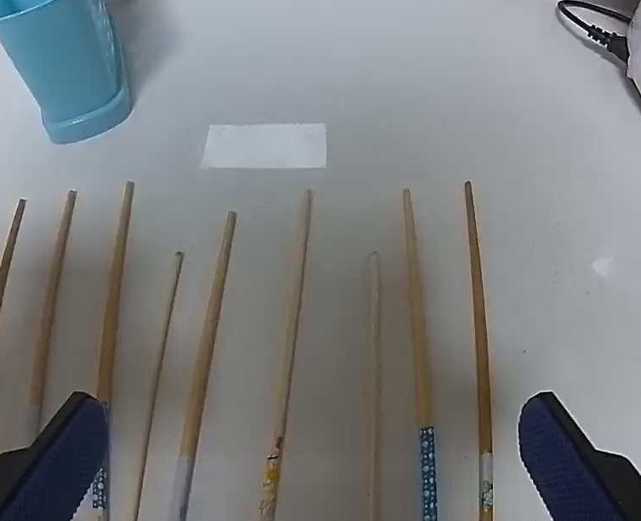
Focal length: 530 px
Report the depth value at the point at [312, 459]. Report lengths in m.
0.269 metres
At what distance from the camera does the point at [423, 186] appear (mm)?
354 millimetres
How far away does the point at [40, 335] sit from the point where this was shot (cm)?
30.0 centimetres
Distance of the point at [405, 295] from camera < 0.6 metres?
yes
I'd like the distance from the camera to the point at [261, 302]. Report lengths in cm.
31.3 centimetres
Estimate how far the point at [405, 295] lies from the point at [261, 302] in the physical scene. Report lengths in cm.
8.7 centimetres
